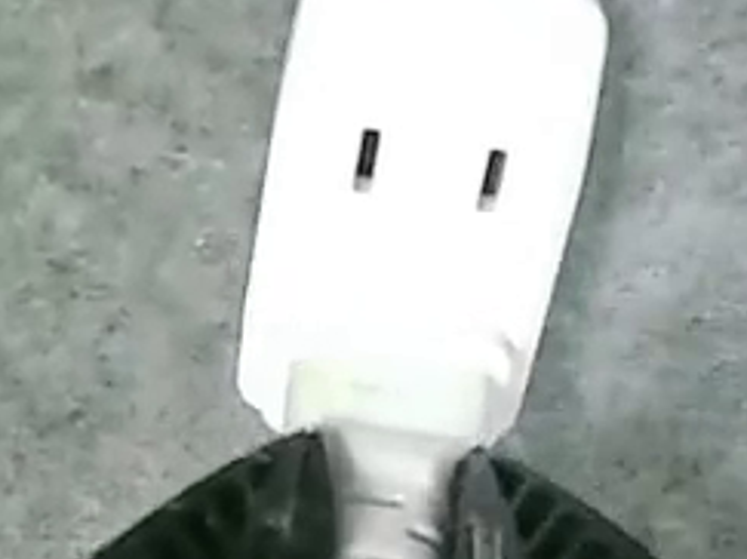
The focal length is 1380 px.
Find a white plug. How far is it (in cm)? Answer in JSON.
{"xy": [441, 84], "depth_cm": 12.4}
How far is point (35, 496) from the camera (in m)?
0.169
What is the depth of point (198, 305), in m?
0.158
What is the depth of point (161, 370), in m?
0.161
